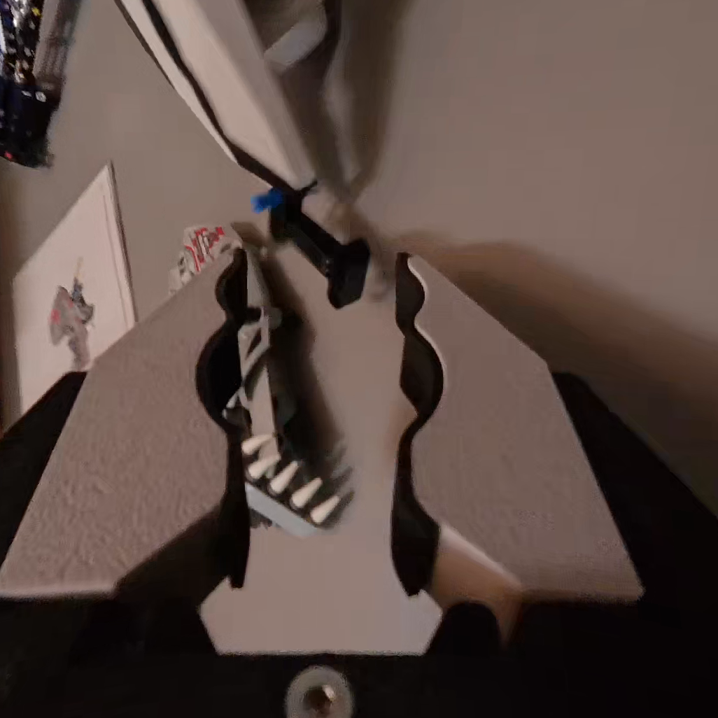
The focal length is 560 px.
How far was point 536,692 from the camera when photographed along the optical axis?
55 millimetres

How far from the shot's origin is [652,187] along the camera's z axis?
0.134m

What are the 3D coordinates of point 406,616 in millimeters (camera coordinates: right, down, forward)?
(12, 71, 166)

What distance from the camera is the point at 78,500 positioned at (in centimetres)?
7.2

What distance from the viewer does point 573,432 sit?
0.087m

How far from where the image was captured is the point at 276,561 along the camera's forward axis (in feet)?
0.647

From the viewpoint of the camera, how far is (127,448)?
0.260ft

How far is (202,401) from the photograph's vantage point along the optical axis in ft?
0.288

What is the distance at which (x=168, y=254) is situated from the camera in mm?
251

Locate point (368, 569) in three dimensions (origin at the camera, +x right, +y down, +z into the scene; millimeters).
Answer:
(1, 62, 174)

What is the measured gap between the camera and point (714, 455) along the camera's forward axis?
124 millimetres

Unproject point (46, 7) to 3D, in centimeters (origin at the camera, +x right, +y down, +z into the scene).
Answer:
(-22.4, -25.1, 36.7)
